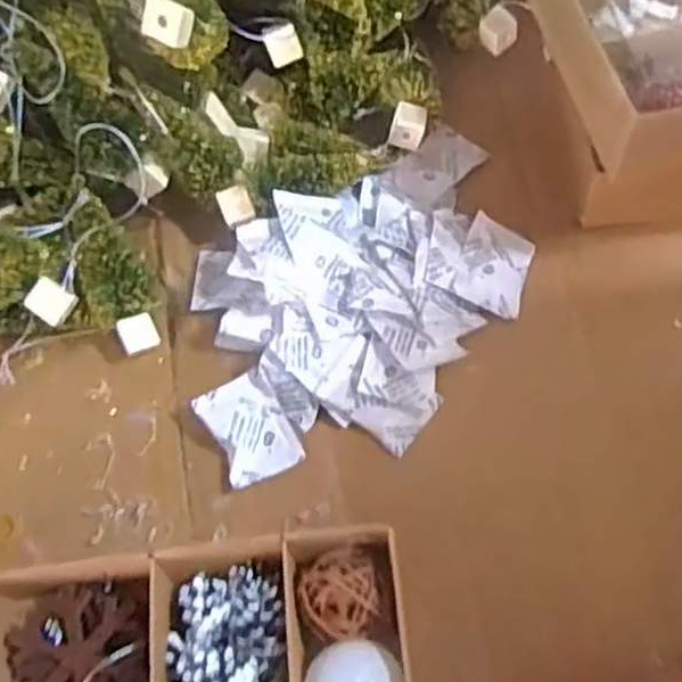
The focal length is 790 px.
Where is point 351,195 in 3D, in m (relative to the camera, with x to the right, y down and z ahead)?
(0.007, -0.070, 0.415)

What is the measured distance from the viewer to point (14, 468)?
0.372 m

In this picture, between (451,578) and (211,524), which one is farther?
(211,524)

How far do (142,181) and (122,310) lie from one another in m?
0.061

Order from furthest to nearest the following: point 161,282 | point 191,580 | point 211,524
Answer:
point 161,282, point 211,524, point 191,580

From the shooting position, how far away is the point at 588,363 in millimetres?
357

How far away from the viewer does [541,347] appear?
364mm

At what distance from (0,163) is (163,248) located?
80mm

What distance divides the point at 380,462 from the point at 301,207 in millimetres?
128

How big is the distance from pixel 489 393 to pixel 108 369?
0.181m

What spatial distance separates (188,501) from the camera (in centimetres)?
35.9

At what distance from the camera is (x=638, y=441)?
335 mm

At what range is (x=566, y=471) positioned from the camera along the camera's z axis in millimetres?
334

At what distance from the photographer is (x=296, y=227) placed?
14.99 inches

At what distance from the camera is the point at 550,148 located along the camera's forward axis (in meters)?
0.430

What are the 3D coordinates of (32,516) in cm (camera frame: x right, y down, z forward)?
(-13.9, 8.1, 36.2)

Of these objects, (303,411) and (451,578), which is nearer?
(451,578)

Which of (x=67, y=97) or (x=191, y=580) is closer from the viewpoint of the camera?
(x=191, y=580)

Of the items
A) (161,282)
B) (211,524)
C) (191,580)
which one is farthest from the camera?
(161,282)

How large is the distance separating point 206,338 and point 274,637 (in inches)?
6.28

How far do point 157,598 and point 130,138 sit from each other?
0.205 m

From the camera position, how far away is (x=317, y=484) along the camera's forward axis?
34.7cm

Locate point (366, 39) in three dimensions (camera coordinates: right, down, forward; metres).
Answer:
(0.014, -0.142, 0.411)
